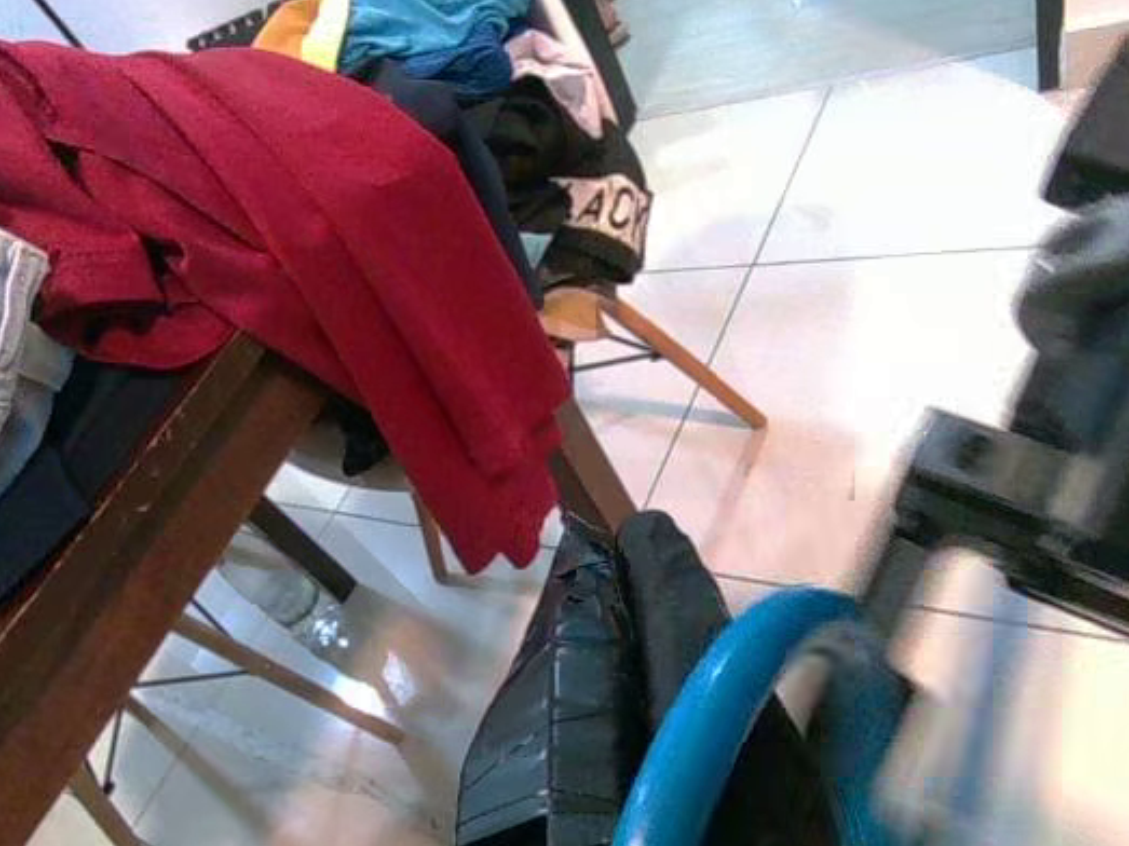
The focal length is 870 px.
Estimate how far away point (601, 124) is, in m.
0.749
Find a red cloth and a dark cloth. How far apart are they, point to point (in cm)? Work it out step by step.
Red cloth: pixel (210, 195), depth ≈ 40.6 cm
Dark cloth: pixel (579, 186), depth ≈ 74.0 cm
Offset across the image ≈ 22.7 cm
Depth offset = 74.0 - 40.6 = 33.4 cm
Distance = sqrt(offset across the image^2 + depth offset^2) = sqrt(22.7^2 + 33.4^2) = 40.4 cm
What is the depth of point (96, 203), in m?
0.386
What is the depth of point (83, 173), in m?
0.392
